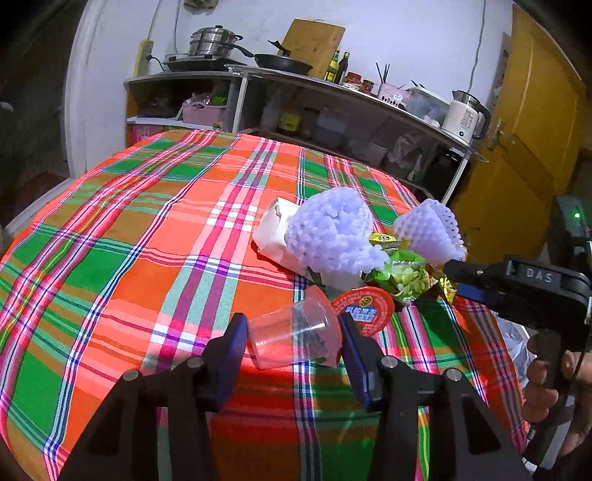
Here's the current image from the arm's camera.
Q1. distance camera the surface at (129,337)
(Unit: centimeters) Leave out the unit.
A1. 9.8

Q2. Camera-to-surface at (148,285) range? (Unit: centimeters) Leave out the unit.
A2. 13.0

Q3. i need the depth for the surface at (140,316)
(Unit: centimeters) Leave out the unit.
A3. 11.1

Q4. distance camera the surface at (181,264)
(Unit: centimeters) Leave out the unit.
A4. 15.2

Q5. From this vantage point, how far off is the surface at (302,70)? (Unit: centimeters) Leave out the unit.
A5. 79.8

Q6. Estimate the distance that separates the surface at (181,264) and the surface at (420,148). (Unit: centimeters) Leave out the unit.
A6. 130.2

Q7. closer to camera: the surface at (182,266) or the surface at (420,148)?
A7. surface at (182,266)

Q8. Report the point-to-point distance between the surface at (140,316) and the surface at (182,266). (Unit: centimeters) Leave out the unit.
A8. 5.1

